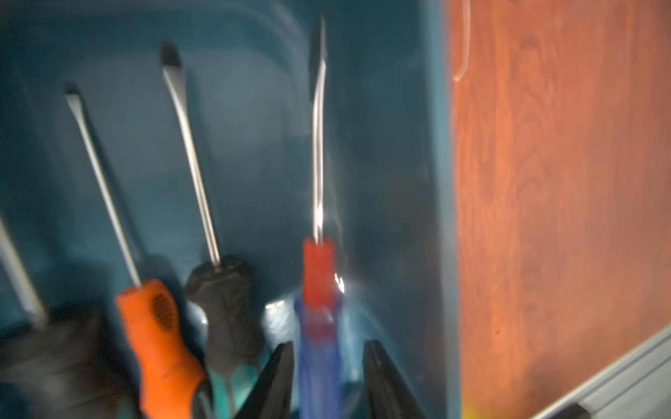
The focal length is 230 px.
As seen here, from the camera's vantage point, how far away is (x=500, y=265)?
0.160 m

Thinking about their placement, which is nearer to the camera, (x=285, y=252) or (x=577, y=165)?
(x=285, y=252)

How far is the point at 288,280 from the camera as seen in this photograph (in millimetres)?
120

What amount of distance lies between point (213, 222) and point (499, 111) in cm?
16.7

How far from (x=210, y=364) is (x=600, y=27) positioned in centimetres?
27.8

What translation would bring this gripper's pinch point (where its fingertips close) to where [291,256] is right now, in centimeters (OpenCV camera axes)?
(-2.1, -2.9, 2.3)

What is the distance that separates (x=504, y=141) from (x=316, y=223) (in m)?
0.124

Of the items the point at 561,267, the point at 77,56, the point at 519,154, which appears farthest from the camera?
the point at 561,267

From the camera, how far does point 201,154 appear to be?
10.0cm

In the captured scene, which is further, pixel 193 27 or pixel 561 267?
pixel 561 267

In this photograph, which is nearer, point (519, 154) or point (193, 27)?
point (193, 27)

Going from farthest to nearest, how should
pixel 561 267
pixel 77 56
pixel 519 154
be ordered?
pixel 561 267
pixel 519 154
pixel 77 56

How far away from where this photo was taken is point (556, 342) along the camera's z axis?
19.0 centimetres

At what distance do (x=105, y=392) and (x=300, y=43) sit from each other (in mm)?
152

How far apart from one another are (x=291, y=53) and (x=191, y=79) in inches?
1.64

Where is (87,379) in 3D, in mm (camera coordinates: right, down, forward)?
(-91, 59, 87)

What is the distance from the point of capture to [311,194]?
115 mm

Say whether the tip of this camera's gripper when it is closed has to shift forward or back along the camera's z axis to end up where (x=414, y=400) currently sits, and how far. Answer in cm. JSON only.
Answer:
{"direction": "back", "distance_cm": 3.3}

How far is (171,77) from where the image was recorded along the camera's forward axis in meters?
0.092

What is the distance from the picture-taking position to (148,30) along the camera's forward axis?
3.43 inches

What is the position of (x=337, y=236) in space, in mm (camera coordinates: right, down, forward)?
(3, 12, 123)

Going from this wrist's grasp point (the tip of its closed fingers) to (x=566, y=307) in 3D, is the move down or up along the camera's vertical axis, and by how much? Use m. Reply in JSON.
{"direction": "down", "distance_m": 0.021}

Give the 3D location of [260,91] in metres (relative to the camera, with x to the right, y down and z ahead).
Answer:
(-0.031, -0.048, 0.101)

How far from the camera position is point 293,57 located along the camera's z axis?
0.101 metres

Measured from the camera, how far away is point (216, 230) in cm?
10.7

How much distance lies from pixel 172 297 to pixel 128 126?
0.226 ft

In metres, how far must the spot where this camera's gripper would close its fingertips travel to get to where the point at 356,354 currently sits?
0.053
